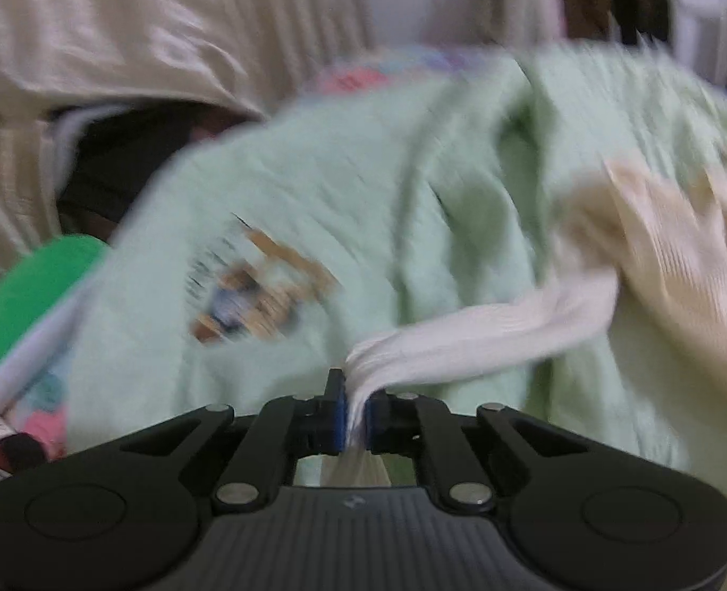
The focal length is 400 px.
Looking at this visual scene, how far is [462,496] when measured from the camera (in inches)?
2.40

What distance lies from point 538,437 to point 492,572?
4.2 cm

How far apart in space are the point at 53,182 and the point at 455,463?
2.487ft

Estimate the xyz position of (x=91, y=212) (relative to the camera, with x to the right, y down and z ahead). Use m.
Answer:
(-0.467, -0.144, 0.548)

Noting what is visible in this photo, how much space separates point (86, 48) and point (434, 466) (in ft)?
2.655

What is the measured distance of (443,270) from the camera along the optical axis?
0.352 meters

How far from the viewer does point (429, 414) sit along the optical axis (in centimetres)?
9.4

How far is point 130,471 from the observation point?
6.0cm

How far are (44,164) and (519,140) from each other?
0.766 meters

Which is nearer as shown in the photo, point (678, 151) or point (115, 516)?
point (115, 516)

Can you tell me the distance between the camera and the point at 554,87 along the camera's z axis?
46.6cm

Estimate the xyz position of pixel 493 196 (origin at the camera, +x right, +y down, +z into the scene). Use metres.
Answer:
(0.131, -0.099, 0.372)

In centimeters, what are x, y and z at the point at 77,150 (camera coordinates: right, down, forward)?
(-49.7, -25.5, 51.9)

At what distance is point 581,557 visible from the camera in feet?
0.141

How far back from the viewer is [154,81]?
582 mm

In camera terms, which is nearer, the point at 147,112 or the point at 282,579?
the point at 282,579

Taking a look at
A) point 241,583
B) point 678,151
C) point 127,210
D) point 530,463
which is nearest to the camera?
point 241,583

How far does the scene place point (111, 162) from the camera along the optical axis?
560 mm

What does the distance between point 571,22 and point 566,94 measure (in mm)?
669

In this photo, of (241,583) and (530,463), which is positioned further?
(530,463)

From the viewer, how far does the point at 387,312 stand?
33.3 cm

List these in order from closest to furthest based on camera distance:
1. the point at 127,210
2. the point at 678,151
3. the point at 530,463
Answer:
1. the point at 530,463
2. the point at 678,151
3. the point at 127,210

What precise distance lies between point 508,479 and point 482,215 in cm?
33.0
